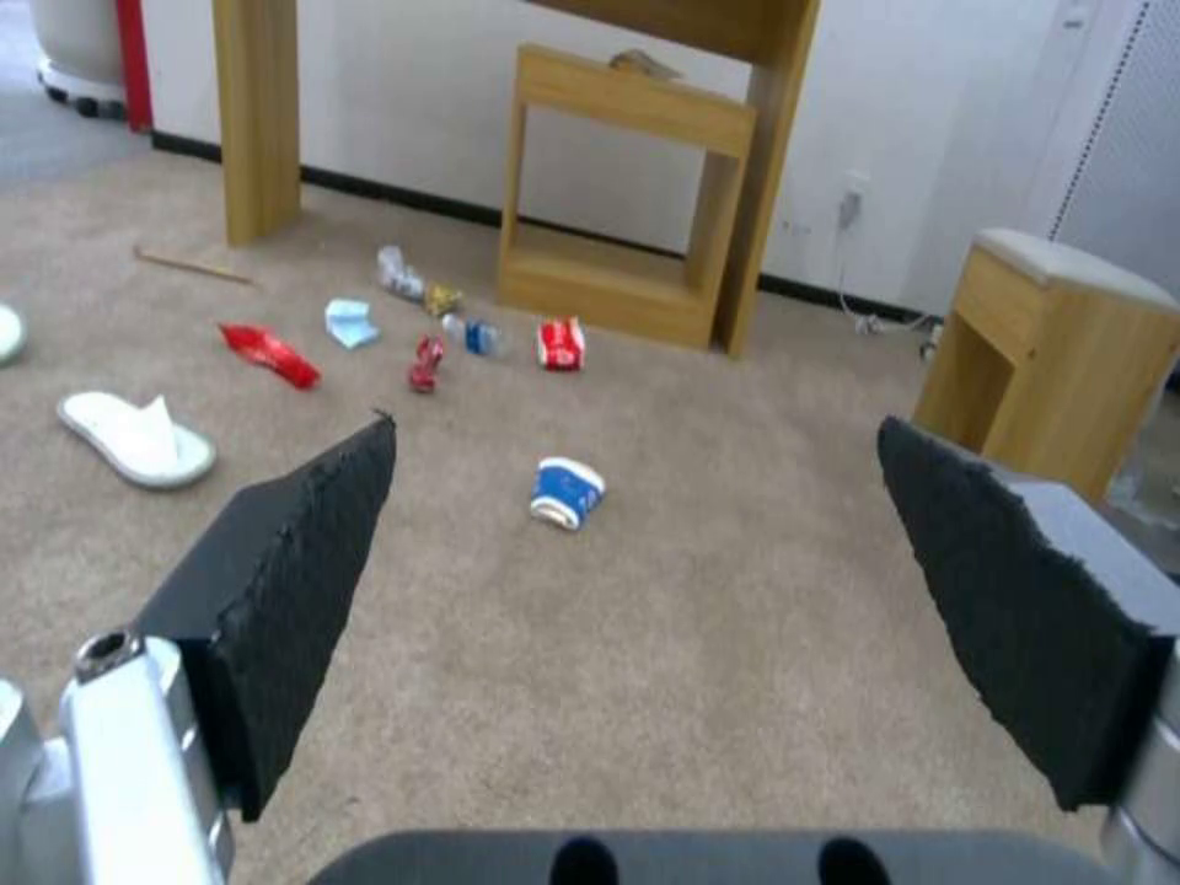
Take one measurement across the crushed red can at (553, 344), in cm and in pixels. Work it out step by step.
True size ≈ 10.8 cm
Opposite edges: (537, 344), (584, 344)
Apparent size = 584 − 537 = 47 px
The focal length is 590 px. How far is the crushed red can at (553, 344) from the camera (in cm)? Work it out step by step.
Distance = focal length × true size / apparent size = 590 × 10.8 / 47 = 135.6 cm
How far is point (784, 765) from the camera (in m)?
0.684
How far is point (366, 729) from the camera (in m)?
0.614
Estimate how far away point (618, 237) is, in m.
2.129
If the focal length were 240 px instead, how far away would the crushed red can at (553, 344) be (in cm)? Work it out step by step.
Distance = focal length × true size / apparent size = 240 × 10.8 / 47 = 55.1 cm
